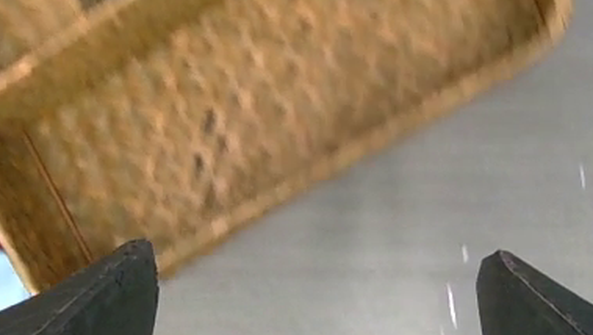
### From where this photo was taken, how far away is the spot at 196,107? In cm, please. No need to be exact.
34

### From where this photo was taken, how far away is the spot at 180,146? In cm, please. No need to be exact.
34

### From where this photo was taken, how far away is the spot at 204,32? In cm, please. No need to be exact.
34

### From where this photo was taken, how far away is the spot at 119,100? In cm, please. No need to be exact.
35

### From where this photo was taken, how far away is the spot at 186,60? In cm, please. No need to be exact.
34

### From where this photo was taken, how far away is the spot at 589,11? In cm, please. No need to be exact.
30

